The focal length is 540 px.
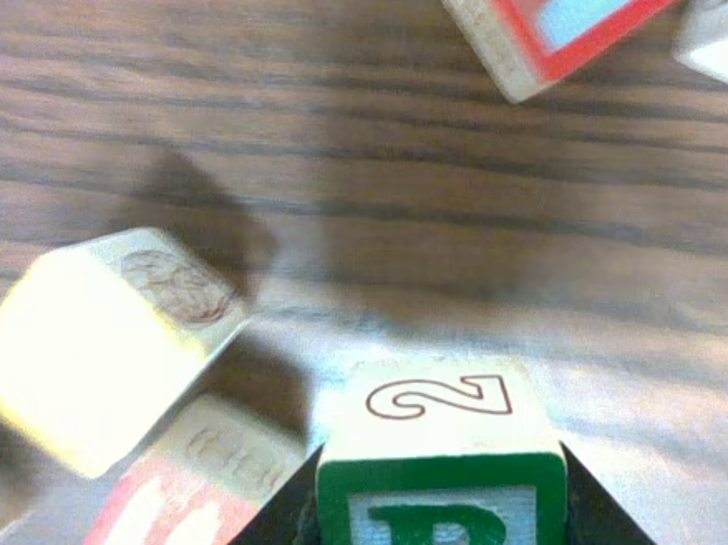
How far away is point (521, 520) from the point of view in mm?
67

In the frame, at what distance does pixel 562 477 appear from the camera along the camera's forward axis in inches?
2.62

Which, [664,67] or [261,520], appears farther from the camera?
[664,67]

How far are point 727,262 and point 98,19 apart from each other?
0.14 metres

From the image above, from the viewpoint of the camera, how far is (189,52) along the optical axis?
114 millimetres

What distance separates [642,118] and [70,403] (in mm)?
121

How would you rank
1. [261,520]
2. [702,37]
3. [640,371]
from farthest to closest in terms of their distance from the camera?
[640,371] → [702,37] → [261,520]

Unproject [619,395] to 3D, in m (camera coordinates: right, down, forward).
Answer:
(0.060, 0.029, 0.120)

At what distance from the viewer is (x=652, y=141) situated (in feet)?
0.35

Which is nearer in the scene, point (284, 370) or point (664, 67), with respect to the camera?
point (664, 67)

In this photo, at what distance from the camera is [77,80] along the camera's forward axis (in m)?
0.12

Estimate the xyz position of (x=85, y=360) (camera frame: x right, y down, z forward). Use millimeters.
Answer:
(-46, 15, 95)

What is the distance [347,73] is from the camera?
0.11 meters

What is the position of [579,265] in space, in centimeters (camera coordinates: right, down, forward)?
(4.8, -0.2, 11.4)

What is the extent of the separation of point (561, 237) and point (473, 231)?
0.76 inches

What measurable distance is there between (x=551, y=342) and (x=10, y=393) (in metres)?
0.10

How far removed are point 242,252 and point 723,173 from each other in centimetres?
10.5

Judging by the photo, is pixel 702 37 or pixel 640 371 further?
pixel 640 371

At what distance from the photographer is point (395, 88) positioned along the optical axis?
11.1 cm

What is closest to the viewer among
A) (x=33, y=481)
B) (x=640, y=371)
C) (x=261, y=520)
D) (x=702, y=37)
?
(x=261, y=520)

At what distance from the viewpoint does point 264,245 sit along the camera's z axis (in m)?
0.12

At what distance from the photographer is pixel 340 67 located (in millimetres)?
111

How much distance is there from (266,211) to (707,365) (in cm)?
10.6
